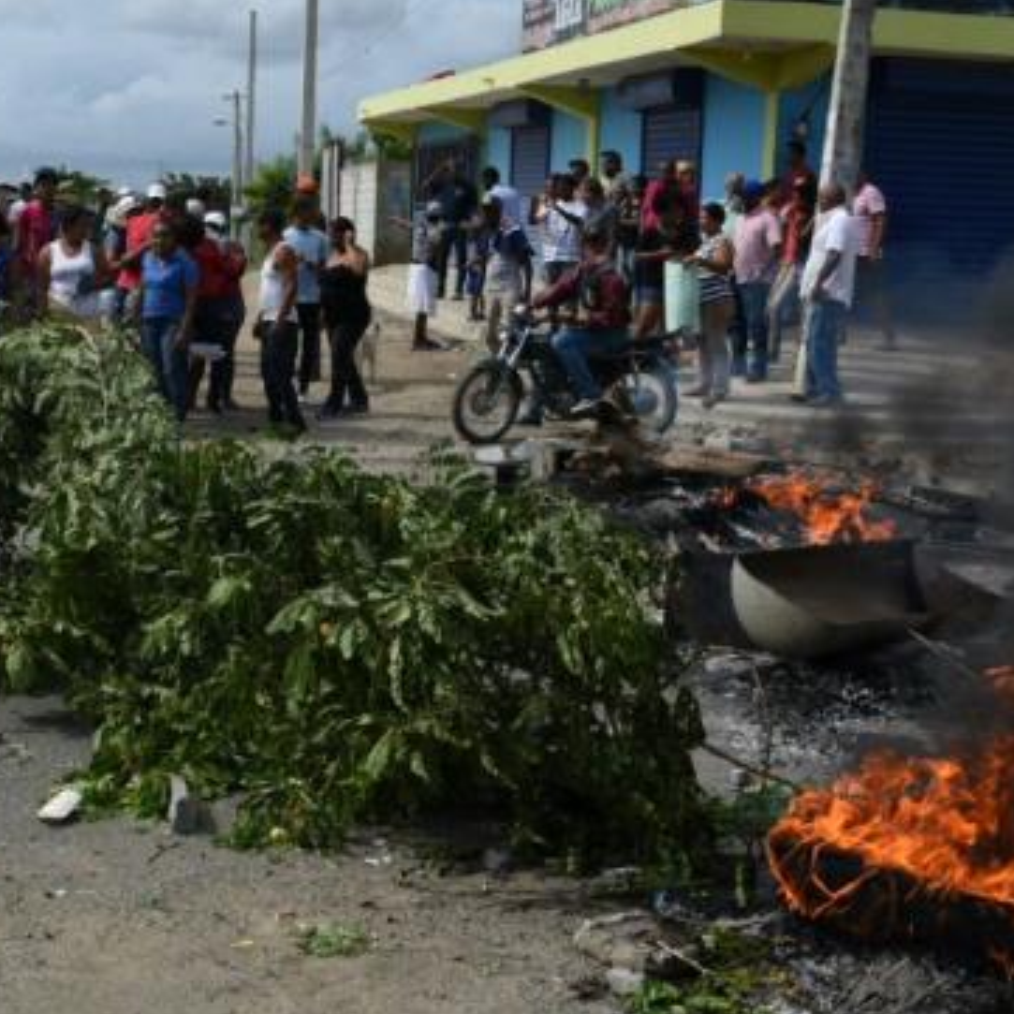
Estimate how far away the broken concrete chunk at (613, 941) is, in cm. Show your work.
Opposite edges: (571, 940), (653, 940)
Actual span ≈ 22.1 cm
Apparent span = 653 − 571 = 82 px
Focal length ≈ 1720 px
Depth = focal length × actual span ÷ apparent span = 1720 × 22.1 ÷ 82 = 463.6 cm
